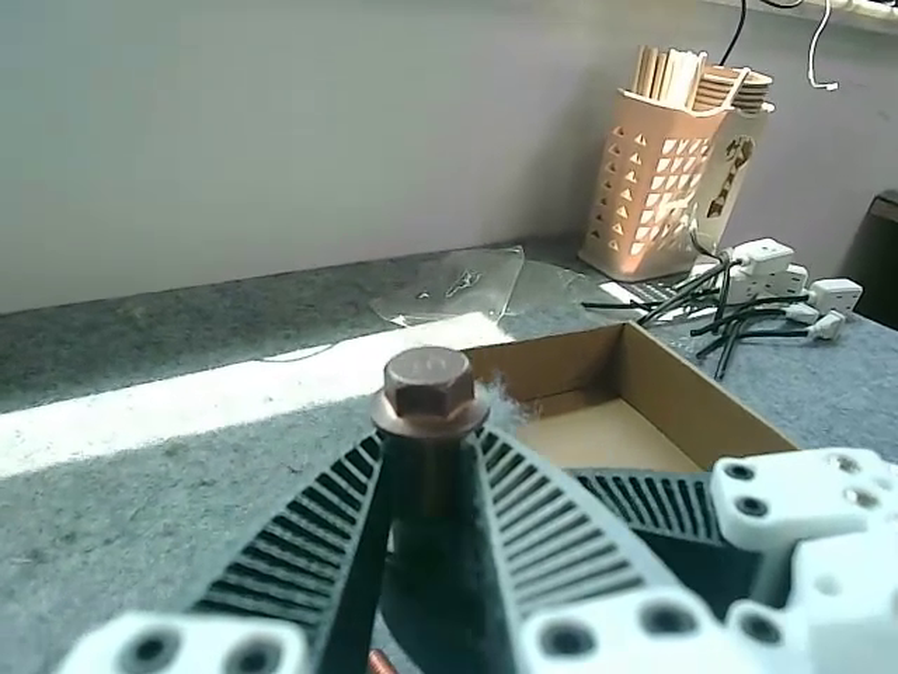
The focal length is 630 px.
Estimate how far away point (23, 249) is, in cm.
40.9
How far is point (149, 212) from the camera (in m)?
0.44
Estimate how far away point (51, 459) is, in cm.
31.2
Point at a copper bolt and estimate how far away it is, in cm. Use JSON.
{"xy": [428, 400], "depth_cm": 11.2}
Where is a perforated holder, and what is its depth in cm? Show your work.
Pixel: (655, 153)
Edge pixels: (632, 280), (671, 109)
Apparent span = sqrt((671 - 632)^2 + (280 - 109)^2) = 175 px
True span: about 15.4 cm
Distance from the camera = focal length * true span / apparent span = 630 * 15.4 / 175 = 55.4 cm
